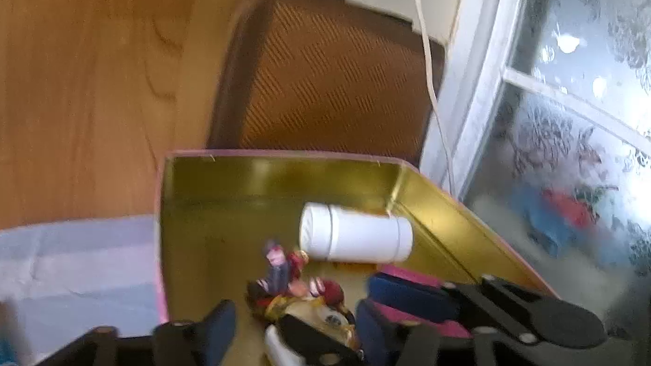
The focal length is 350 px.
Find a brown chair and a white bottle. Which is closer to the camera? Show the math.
Brown chair: at (326, 75), depth ≈ 37.8 cm
White bottle: at (356, 233), depth ≈ 31.7 cm
Compare the depths: 31.7 < 37.8
Closer: white bottle
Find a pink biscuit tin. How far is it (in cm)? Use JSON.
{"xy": [283, 169], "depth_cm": 39.0}
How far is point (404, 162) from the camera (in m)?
0.431
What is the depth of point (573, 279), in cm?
42.2
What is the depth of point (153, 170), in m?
0.360
